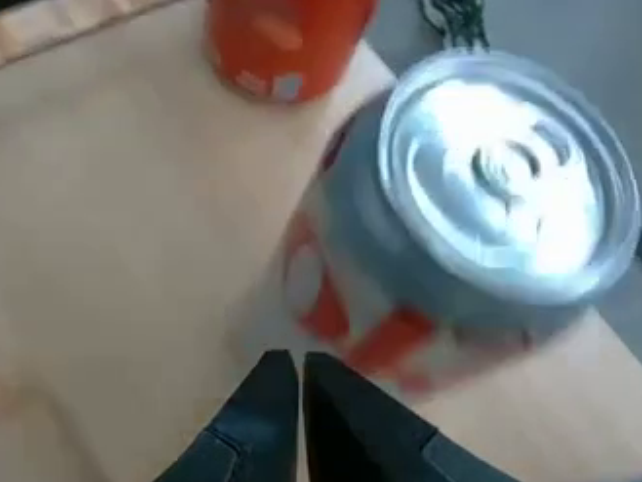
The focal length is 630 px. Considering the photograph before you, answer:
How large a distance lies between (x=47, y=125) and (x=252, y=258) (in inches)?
3.75

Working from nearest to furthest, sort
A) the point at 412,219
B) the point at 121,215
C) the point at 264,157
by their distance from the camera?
the point at 412,219, the point at 121,215, the point at 264,157

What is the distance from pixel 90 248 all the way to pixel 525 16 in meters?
1.901

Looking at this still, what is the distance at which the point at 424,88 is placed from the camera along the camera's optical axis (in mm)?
143

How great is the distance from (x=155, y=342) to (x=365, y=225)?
0.110 metres

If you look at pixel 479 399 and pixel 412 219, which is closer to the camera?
pixel 412 219

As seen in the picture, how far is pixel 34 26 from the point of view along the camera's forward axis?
0.433 metres

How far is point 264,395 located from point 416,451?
0.91 inches

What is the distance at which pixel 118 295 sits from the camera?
0.716 ft

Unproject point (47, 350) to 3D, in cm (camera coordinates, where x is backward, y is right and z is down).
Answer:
(-20.3, -9.2, 3.7)

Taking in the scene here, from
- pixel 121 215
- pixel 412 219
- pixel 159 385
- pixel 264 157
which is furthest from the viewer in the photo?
pixel 264 157

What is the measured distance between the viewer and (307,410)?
9.7 cm

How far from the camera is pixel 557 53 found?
6.090 feet

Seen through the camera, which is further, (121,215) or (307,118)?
(307,118)

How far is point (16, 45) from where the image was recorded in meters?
0.423

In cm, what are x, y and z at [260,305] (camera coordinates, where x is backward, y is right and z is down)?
(-23.1, -2.3, 2.4)

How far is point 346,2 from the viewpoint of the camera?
22.4 centimetres

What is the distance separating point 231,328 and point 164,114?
0.094m

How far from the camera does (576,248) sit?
0.451 ft

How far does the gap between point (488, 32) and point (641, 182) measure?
0.563m

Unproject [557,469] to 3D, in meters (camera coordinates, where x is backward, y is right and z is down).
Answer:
(-0.235, 0.085, 0.083)

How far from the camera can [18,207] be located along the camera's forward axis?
222mm
